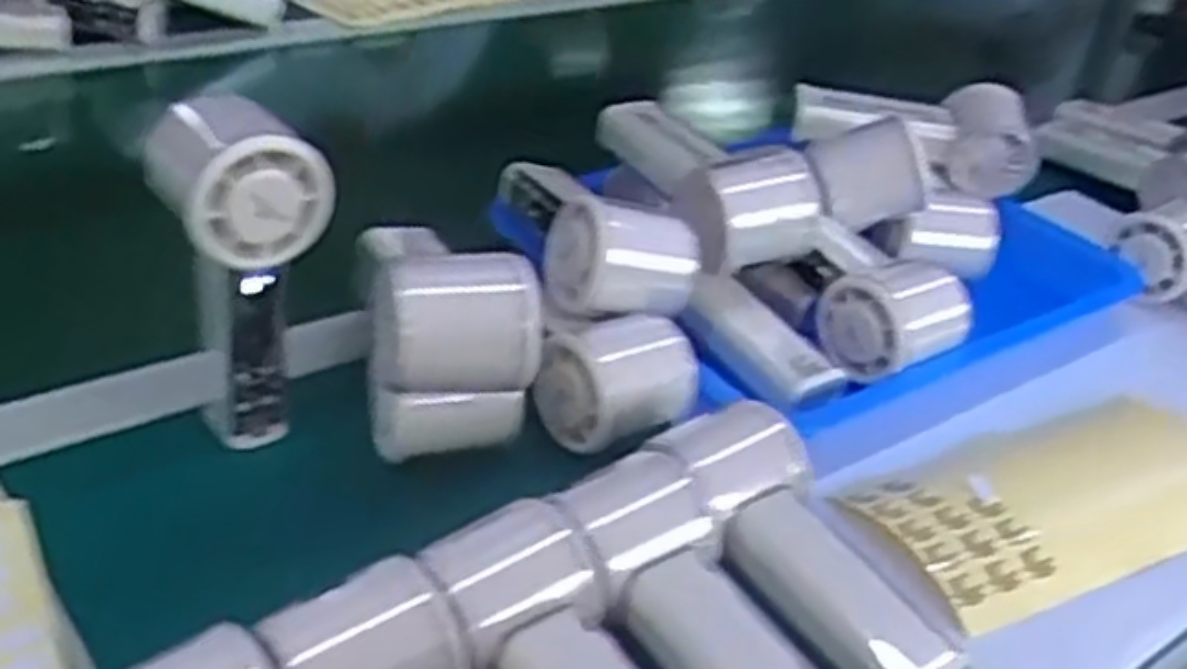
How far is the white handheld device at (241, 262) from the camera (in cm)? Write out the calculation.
Opposite edges: (200, 95), (285, 436)
Physical size: about 15.1 cm
Size in the image = sqrt((285 - 200)^2 + (436 - 95)^2) = 351 px
Focal length: about 1210 px
Depth = focal length * physical size / size in the image = 1210 * 15.1 / 351 = 52.1 cm
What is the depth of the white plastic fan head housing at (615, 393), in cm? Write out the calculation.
Opposite edges: (534, 403), (697, 360)
Physical size: about 7.9 cm
Size in the image = sqrt((697 - 534)^2 + (403 - 360)^2) = 169 px
Depth = focal length * physical size / size in the image = 1210 * 7.9 / 169 = 56.6 cm
